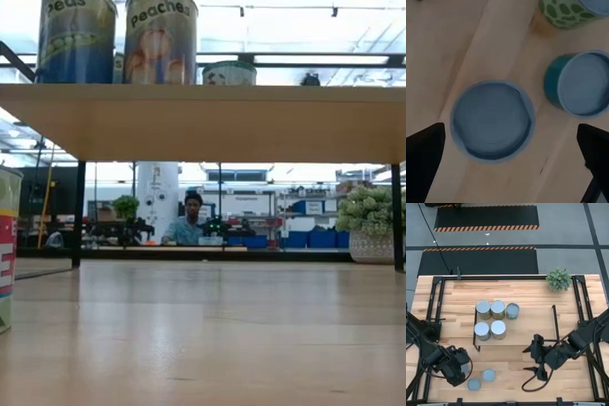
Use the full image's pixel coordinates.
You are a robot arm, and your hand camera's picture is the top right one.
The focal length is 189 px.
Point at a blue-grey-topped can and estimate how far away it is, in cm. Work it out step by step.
Position in the image: (493, 119)
Edge pixels: (450, 121), (534, 121)
Size in the image = 534 - 450 = 84 px
Real size ≈ 6.4 cm
Depth = focal length × real size / size in the image = 189 × 6.4 / 84 = 14.4 cm
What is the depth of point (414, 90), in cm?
18.4
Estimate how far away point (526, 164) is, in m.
0.219
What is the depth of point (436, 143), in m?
0.092
